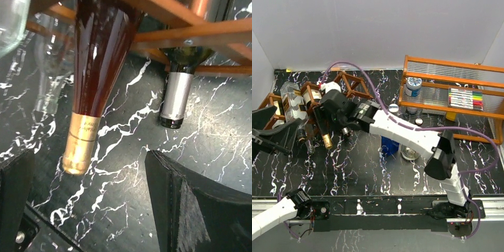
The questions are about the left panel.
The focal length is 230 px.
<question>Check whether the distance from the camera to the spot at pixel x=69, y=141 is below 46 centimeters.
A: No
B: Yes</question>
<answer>B</answer>
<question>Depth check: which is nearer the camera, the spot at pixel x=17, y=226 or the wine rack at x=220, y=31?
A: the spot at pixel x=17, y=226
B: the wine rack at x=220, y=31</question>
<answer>A</answer>
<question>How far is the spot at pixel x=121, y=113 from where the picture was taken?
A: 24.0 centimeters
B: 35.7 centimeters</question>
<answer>B</answer>
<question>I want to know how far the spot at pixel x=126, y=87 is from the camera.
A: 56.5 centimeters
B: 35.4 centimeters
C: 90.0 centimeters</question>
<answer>B</answer>
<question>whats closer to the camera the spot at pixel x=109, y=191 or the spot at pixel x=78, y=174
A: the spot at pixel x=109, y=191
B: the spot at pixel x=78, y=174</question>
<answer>B</answer>
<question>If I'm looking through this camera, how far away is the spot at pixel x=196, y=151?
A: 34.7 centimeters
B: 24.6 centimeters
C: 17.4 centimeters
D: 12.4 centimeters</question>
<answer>A</answer>
